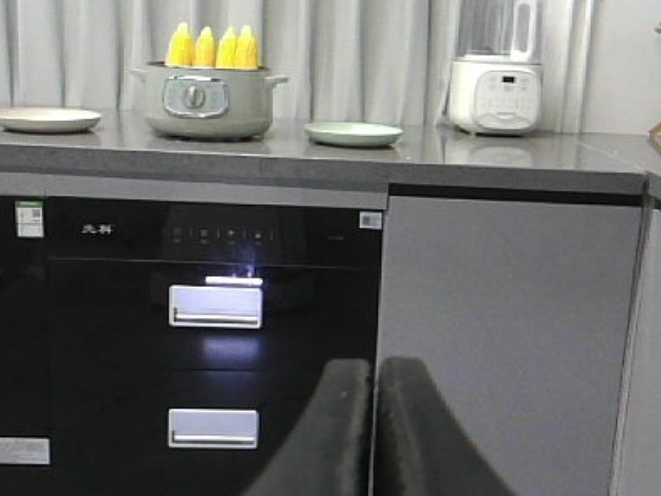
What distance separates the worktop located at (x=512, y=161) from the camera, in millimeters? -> Approximately 1506 mm.
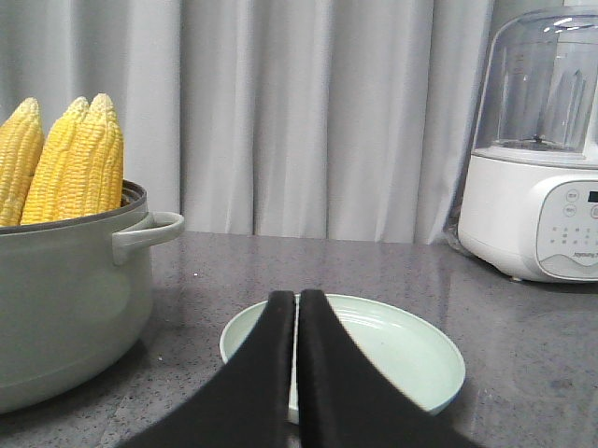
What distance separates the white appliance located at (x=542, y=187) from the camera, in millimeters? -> Approximately 591 mm.
